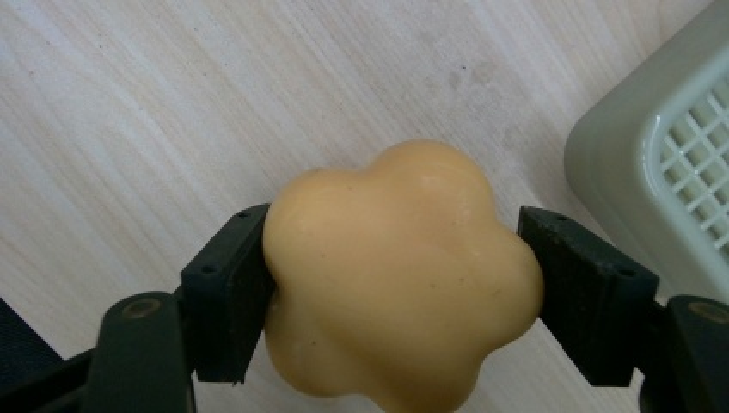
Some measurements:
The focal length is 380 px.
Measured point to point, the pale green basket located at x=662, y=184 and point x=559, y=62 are 56 millimeters apart.
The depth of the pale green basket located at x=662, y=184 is 106 millimeters.
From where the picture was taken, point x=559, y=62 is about 135 millimeters away.
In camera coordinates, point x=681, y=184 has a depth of 124 millimeters.
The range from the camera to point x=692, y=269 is 114 millimeters.
